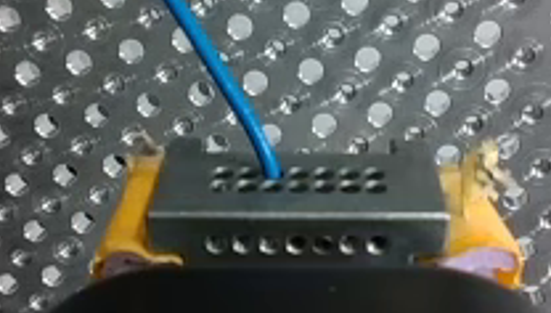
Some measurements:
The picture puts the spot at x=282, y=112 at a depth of 11.1 in.
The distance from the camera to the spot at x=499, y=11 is 10.1 in.
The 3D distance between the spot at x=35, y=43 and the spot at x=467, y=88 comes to 6.0 in.
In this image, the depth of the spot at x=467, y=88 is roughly 10.6 in.
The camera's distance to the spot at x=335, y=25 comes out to 10.5 in.
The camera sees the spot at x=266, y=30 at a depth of 10.7 in.
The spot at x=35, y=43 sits 11.2 in from the camera.
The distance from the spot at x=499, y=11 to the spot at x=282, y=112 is 3.2 in.
